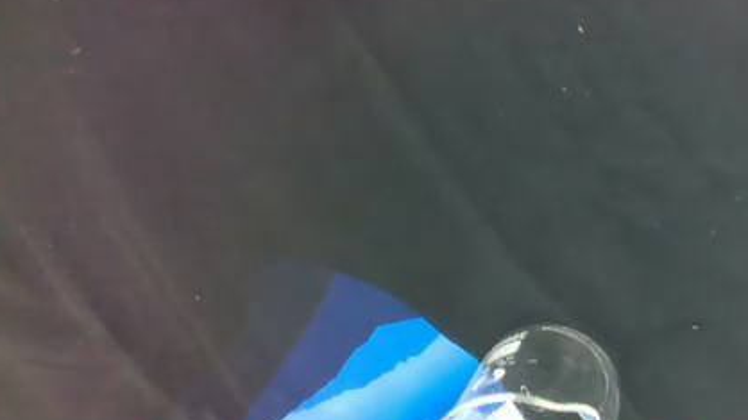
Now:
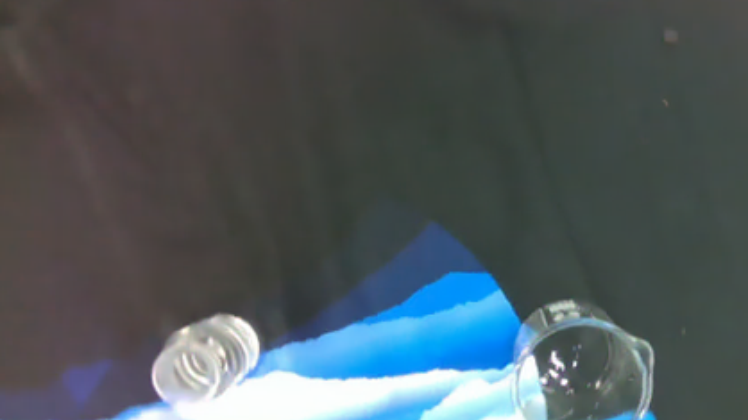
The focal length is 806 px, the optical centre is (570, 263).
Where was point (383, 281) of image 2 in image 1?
[307, 355]
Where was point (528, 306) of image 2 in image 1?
[484, 345]
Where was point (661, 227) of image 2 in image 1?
[627, 200]
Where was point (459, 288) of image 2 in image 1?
[395, 343]
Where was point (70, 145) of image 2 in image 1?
out of view
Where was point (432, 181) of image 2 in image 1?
[318, 222]
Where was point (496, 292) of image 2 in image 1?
[439, 337]
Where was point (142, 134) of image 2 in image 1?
[2, 260]
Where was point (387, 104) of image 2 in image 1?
[233, 144]
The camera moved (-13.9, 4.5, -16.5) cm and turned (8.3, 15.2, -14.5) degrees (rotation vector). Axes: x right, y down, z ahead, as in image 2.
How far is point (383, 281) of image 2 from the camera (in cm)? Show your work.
Same point in image 1: (307, 355)
Lens distortion: small
Corrected for the turn = (307, 355) rotated by (-8.3, -15.2, 14.5) degrees = (-1, 386)
Disparity in x = -1 - 383 = -384 px
Pixels from centre = -1 - 570 = -571 px
Depth = (focal length · move right - pixels from centre · move ahead) / disparity = (806 · (-13.9) - (-571) · (-16.5)) / (-384) = (-11203.4 - 9421.5) / (-384) = -20624.9 / (-384) = 53.7 cm
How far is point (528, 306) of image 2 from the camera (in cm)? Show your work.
Same point in image 1: (484, 345)
Lens distortion: small
Corrected for the turn = (484, 345) rotated by (-8.3, -15.2, 14.5) degrees = (217, 420)
Disparity in x = 217 - 528 = -311 px
Pixels from centre = 217 - 570 = -353 px
Depth = (focal length · move right - pixels from centre · move ahead) / disparity = (806 · (-13.9) - (-353) · (-16.5)) / (-311) = (-11203.4 - 5824.5) / (-311) = -17027.9 / (-311) = 54.8 cm
